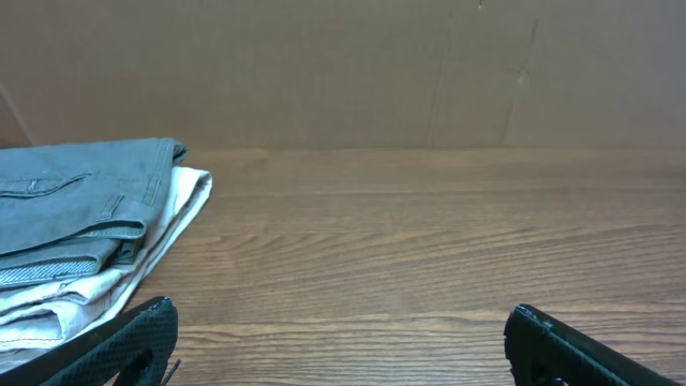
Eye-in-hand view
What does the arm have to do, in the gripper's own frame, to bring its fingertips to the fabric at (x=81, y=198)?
0.235 m left, 0.068 m down, 0.204 m forward
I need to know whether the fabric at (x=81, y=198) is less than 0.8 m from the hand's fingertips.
yep
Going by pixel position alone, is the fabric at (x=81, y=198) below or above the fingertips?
above
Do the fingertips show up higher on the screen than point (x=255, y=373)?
yep
